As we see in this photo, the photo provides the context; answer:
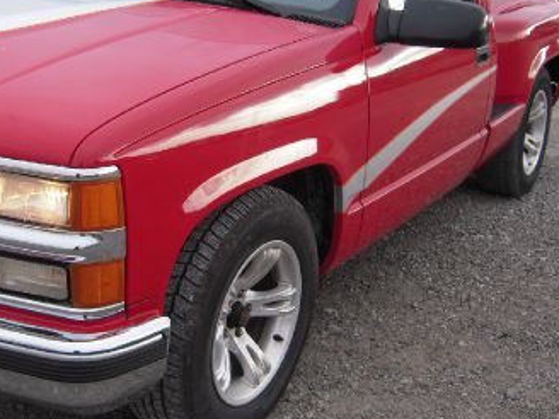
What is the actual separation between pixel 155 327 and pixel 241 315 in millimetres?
596

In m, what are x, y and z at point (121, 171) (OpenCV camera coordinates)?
(-0.37, -0.09, 2.19)

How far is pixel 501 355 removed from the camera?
3863 mm

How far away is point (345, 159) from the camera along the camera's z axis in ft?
10.4

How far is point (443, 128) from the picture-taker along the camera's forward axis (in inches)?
159

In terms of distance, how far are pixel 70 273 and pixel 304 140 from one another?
0.95 m

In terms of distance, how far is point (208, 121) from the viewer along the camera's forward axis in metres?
2.46

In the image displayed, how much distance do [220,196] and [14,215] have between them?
1.93 ft

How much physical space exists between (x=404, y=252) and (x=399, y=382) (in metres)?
1.43

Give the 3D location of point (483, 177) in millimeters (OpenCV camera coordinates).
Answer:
(1241, -195, 5874)

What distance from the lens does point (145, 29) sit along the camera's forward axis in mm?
2858

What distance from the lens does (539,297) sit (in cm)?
449

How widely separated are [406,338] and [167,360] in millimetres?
1647

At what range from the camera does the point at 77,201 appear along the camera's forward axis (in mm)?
2160

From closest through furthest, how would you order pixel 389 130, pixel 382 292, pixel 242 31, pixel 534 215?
pixel 242 31 → pixel 389 130 → pixel 382 292 → pixel 534 215

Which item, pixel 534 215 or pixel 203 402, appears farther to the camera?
pixel 534 215

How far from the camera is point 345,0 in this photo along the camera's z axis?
10.7ft

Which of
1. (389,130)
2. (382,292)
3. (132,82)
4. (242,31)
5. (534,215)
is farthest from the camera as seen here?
(534,215)

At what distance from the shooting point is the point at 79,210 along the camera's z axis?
85.2 inches

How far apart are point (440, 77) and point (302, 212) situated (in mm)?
1185

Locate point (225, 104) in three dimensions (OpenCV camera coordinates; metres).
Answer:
(-0.15, -0.28, 2.52)

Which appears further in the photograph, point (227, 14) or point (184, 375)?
point (227, 14)
